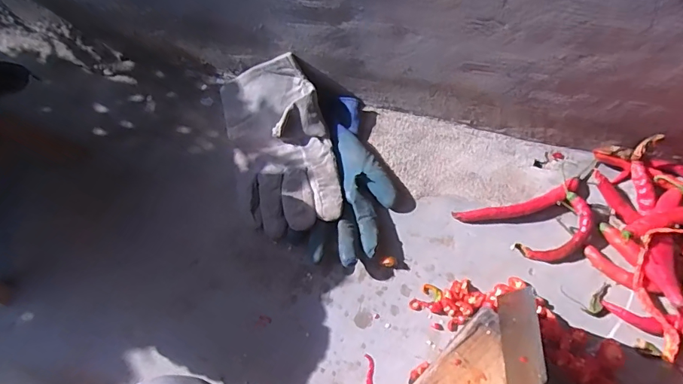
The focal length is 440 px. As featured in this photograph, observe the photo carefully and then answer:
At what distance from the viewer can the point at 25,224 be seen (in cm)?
53.9

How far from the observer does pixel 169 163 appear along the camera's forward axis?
1.922 feet

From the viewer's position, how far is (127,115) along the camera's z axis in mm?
614

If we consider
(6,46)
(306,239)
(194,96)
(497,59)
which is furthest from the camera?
(6,46)

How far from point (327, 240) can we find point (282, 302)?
8.5cm

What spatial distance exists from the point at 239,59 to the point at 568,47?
0.39 metres

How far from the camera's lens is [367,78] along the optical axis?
1.815 ft

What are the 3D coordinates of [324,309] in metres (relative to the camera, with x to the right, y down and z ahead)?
(-0.019, 0.130, 0.494)

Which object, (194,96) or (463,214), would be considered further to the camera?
(194,96)

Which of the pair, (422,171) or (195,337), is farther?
(422,171)

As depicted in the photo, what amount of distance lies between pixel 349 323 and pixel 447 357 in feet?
0.35

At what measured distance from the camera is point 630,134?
0.52 meters

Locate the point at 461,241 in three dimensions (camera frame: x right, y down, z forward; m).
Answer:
(0.139, 0.058, 0.528)

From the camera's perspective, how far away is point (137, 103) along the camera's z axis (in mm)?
616

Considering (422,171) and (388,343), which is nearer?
(388,343)

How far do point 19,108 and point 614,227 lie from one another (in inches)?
27.89

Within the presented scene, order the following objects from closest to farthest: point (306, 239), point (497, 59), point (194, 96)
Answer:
point (497, 59), point (306, 239), point (194, 96)

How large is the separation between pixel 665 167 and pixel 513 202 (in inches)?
7.20

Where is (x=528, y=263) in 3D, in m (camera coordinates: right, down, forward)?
(0.209, 0.081, 0.513)

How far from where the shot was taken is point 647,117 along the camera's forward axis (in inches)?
19.39

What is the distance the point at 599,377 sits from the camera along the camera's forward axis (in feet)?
1.47

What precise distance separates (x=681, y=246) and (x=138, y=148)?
2.159 ft

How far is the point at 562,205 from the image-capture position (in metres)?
0.53
